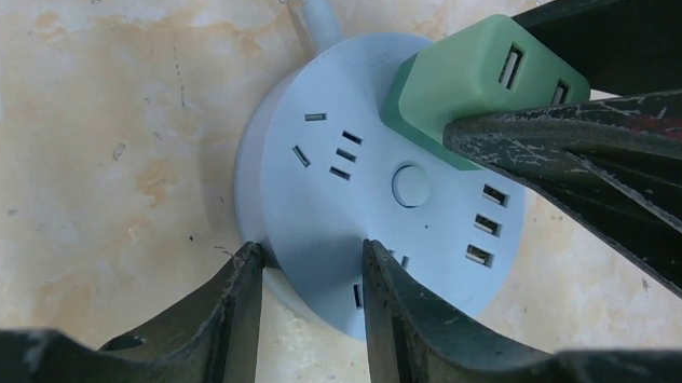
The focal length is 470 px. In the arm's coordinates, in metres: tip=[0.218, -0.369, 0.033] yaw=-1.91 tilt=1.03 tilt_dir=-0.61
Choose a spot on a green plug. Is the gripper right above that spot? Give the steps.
Green plug: at (477, 85)
Spot straight below the gripper: (310, 248)
Error right in the image ≈ 0.022 m
Error up in the image ≈ 0.041 m
Image right, in the arm's axes = (cos(yaw), sin(yaw)) = (cos(-1.91), sin(-1.91)) = (-0.333, -0.943)
Image up, in the arm's axes = (-sin(yaw), cos(yaw)) = (0.943, -0.333)
Move = error right · image right + error up · image up = 0.022 · (-0.333, -0.943) + 0.041 · (0.943, -0.333) = (0.031, -0.034) m
Goal = tip + move = (0.218, -0.369) + (0.031, -0.034) = (0.249, -0.403) m
Distance to move = √(0.031² + (-0.034)²) = 0.046 m
Lined up (within 0.02 m)? 0.046 ≥ 0.02, so no
